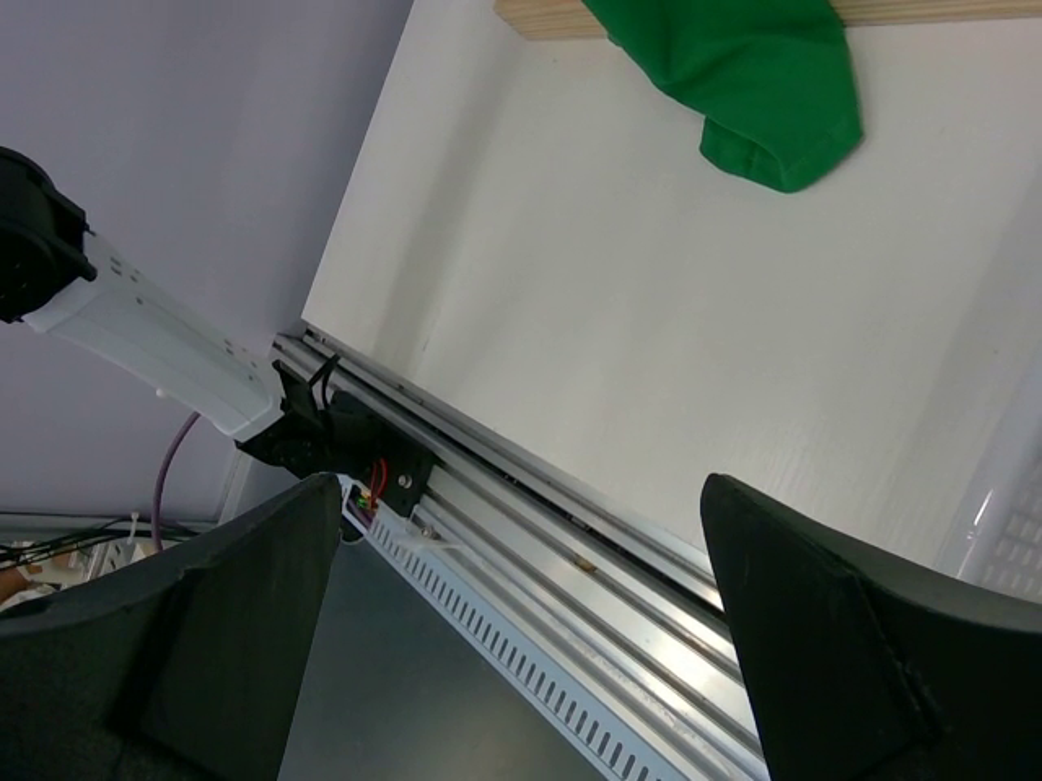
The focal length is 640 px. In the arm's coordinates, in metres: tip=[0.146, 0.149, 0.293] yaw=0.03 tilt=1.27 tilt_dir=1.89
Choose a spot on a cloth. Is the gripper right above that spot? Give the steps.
Cloth: pixel (761, 65)
Spot straight below the gripper: (867, 537)
Error right in the image ≈ -0.011 m
Error up in the image ≈ 0.304 m
Image right, in the arm's axes = (cos(yaw), sin(yaw)) = (cos(0.03), sin(0.03)) = (1.000, 0.030)
Image up, in the arm's axes = (-sin(yaw), cos(yaw)) = (-0.030, 1.000)
Move = error right × image right + error up × image up = -0.011 × (1.000, 0.030) + 0.304 × (-0.030, 1.000) = (-0.020, 0.304) m
New position = tip + move = (0.146, 0.149) + (-0.020, 0.304) = (0.126, 0.453) m
Distance to move = √((-0.020)² + 0.304²) = 0.305 m
Lined up (within 0.02 m)? 0.305 ≥ 0.02, so no
